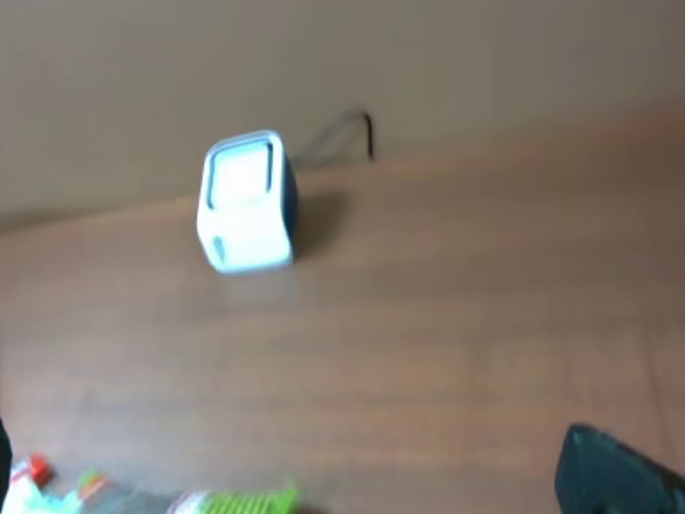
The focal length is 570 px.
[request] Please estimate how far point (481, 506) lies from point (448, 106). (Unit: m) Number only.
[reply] 0.417
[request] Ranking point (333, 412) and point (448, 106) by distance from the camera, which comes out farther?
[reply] point (448, 106)
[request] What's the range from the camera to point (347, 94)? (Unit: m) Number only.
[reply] 0.623
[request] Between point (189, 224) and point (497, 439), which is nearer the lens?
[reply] point (497, 439)
